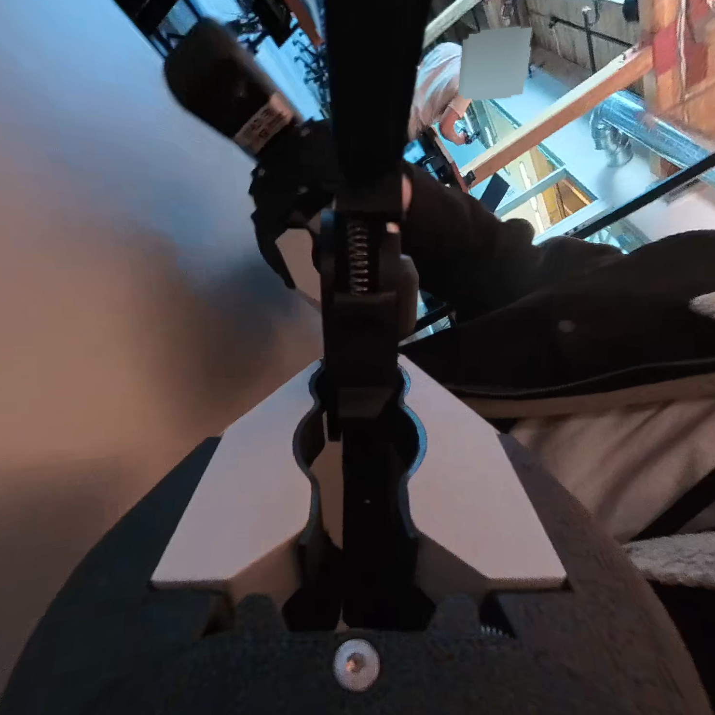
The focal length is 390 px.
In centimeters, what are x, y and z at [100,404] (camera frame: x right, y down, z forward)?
(-10.7, 2.1, 16.3)

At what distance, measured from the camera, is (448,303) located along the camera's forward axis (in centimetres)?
50.4

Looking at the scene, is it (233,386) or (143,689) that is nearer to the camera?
(143,689)

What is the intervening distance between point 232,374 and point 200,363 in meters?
0.023

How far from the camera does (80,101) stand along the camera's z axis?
255mm

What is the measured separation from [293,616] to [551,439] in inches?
11.49

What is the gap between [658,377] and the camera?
318 mm

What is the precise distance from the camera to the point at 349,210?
8.8 centimetres

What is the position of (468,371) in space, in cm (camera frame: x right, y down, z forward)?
(12.0, 1.9, 41.9)

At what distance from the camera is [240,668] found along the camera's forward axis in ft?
0.150

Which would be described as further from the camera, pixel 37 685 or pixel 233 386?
pixel 233 386

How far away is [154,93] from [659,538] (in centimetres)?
51.8

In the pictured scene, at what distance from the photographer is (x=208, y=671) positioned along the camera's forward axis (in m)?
0.045

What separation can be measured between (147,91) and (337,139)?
0.341 m

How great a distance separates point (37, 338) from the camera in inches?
6.14

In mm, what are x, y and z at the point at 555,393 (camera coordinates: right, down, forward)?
(186, 37, 359)

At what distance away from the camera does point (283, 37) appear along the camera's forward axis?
1355 mm

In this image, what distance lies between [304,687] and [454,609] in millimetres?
24

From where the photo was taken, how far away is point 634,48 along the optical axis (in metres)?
3.627

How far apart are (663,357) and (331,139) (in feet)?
1.063
